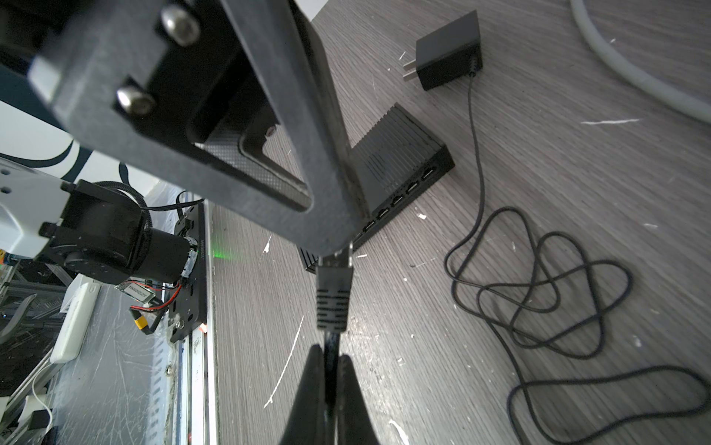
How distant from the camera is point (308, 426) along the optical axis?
2.43 inches

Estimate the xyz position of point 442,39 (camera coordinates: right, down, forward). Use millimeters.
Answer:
(86, -145, 207)

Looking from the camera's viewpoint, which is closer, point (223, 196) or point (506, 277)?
point (223, 196)

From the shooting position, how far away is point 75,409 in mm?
441

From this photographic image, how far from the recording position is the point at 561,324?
0.424 feet

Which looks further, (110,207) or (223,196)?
(110,207)

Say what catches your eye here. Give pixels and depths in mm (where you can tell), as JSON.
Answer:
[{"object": "power adapter", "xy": [450, 50], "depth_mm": 198}, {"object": "network cable", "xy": [330, 336]}, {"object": "thin cord", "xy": [534, 285]}]

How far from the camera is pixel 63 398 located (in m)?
0.493

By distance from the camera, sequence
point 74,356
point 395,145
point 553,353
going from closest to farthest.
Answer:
point 553,353, point 395,145, point 74,356

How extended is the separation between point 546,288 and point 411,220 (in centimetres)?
9.1

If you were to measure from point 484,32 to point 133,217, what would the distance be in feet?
1.325

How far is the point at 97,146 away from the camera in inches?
2.41

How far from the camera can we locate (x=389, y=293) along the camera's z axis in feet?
0.617

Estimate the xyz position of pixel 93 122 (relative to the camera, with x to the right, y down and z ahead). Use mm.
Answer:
(-59, -23, 59)

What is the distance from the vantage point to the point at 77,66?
0.182ft

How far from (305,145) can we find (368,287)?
15.1cm

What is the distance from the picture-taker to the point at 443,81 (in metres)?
0.220

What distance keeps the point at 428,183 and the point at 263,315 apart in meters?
0.200
